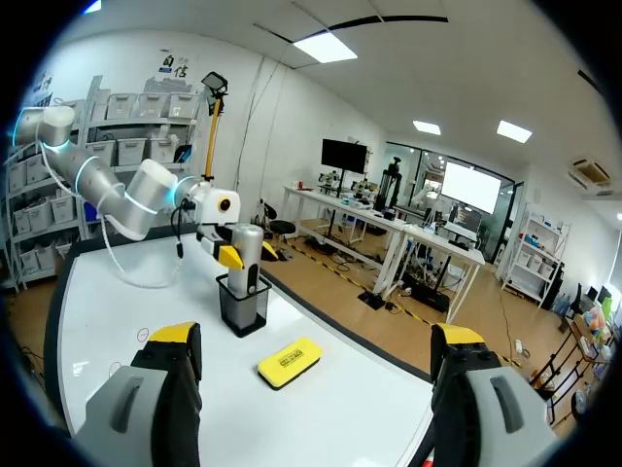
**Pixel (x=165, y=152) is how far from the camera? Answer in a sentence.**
I'd say 1.35m.

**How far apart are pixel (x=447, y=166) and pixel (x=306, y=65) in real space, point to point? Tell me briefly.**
approx 2.45m

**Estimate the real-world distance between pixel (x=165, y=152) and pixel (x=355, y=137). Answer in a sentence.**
I get 3.94m.

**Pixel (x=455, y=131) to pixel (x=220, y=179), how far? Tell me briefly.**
Somewhere around 4.60m.

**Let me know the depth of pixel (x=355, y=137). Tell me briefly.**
About 4.21m.

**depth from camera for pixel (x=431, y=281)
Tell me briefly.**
Estimated at 2.35m.

